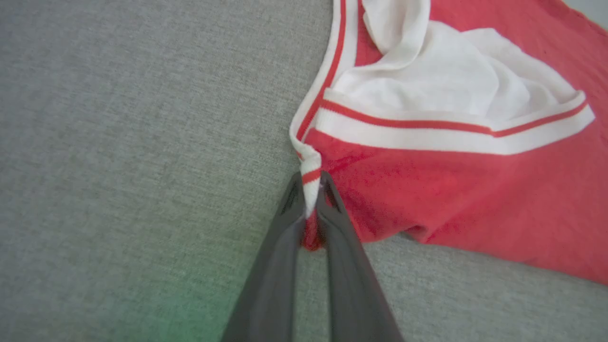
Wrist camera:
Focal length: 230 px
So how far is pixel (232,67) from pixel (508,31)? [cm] Around 19.7 centimeters, point to point.
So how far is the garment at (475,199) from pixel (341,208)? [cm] Around 7.5 centimeters, point to point.
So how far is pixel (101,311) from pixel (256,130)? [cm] Around 9.2 centimeters, point to point.
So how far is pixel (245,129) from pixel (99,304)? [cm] Around 8.8 centimeters, point to point.
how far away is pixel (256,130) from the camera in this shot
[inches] That's 4.3 inches.
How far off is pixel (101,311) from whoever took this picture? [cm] Roughly 8.1 centimeters.
